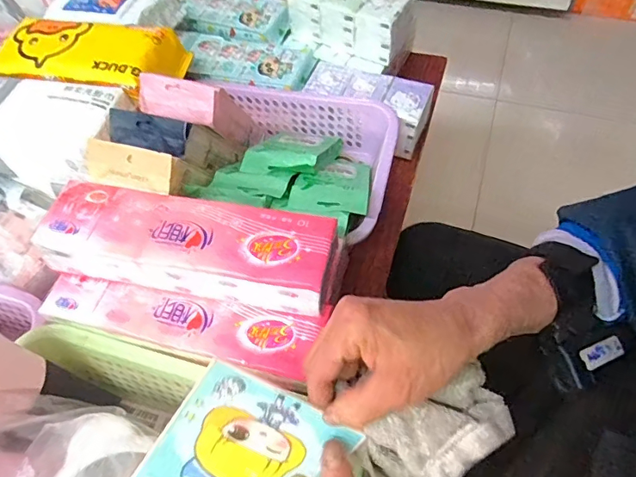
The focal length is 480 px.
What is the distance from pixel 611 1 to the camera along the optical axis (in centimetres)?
146.5

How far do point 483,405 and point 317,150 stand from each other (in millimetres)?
387

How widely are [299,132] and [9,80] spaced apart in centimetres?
35.7

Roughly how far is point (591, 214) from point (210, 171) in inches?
14.87

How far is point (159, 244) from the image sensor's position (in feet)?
1.36

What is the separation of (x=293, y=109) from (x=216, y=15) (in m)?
0.23

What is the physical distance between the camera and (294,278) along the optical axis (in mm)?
390

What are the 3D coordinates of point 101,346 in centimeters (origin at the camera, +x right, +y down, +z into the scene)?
(-20.2, 10.1, 44.7)

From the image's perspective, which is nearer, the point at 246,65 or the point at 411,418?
the point at 411,418

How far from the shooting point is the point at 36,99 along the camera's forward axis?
544 millimetres

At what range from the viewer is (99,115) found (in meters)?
0.55

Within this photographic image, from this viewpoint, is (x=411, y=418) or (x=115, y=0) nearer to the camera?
(x=411, y=418)

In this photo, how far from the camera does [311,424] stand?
30.2 centimetres

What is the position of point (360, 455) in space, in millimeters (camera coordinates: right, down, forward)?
(28, 142, 314)

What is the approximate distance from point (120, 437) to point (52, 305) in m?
0.16

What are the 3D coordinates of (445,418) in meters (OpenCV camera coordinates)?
(0.074, 0.104, 0.277)

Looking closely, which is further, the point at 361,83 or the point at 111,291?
the point at 361,83

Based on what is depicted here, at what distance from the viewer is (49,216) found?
44.5 centimetres

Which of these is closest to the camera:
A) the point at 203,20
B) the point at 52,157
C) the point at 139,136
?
the point at 139,136

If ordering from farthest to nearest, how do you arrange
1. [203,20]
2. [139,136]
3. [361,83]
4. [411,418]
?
[203,20] → [361,83] → [139,136] → [411,418]

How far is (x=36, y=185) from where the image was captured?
0.59 m

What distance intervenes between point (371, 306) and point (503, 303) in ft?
0.27

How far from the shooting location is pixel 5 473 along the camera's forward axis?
0.32 metres
